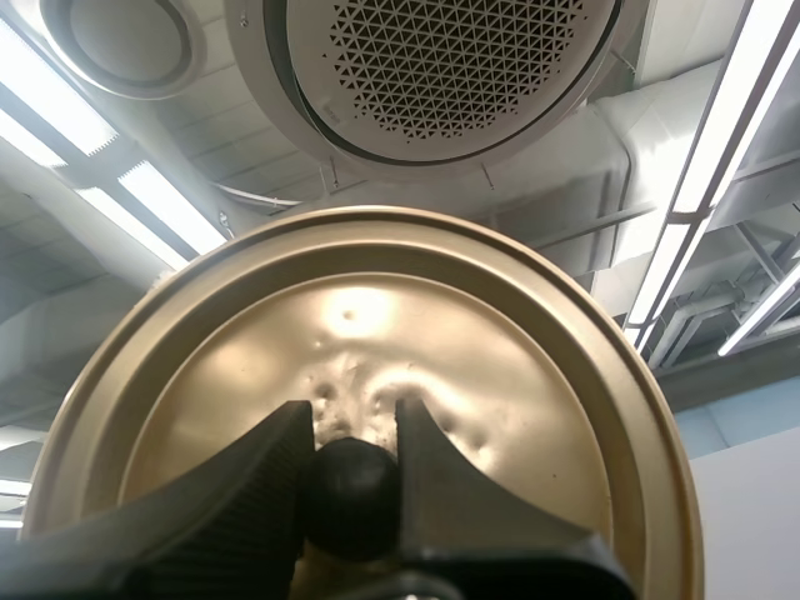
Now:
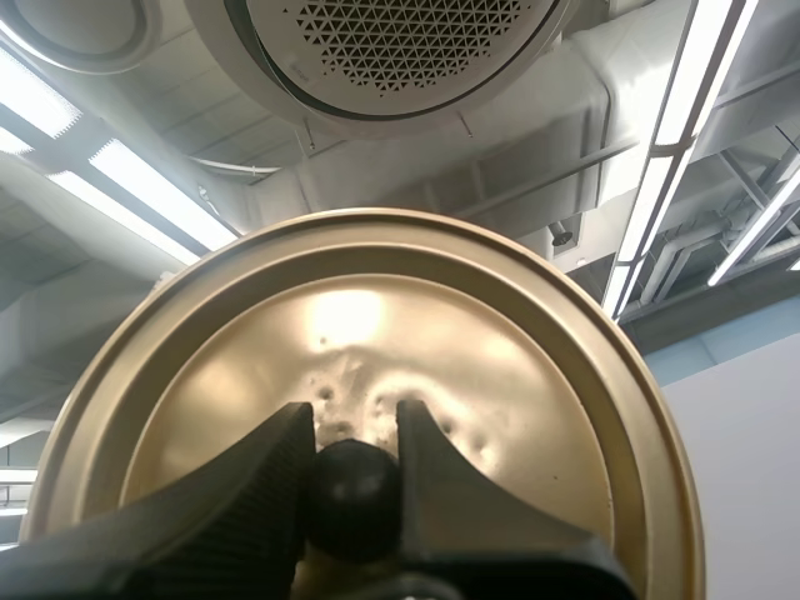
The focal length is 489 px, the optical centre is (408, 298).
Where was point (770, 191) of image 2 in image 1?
[785, 266]
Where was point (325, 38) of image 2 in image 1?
[360, 83]
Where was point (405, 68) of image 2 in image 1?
[434, 118]
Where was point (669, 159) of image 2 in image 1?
[686, 226]
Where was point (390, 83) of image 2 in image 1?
[418, 131]
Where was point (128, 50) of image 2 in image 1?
[170, 79]
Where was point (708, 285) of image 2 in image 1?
[718, 355]
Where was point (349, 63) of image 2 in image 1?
[380, 108]
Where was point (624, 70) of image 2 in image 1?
[645, 137]
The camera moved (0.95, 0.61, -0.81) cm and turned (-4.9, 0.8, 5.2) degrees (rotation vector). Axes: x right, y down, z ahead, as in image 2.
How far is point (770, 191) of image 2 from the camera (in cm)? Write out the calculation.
Match in image 1: (785, 266)
Lens distortion: small
Without the rotation = (785, 266) rotated by (4.9, -0.8, -5.2) degrees = (772, 190)
Disparity in x = 772 - 770 = 2 px, too small to triangulate
Depth ~ 376.0 cm
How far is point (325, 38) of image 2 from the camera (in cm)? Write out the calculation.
Match in image 1: (360, 83)
Lens distortion: small
Without the rotation = (360, 83) rotated by (4.9, -0.8, -5.2) degrees = (329, 37)
Disparity in x = 329 - 325 = 4 px, too small to triangulate
Depth ~ 115.2 cm
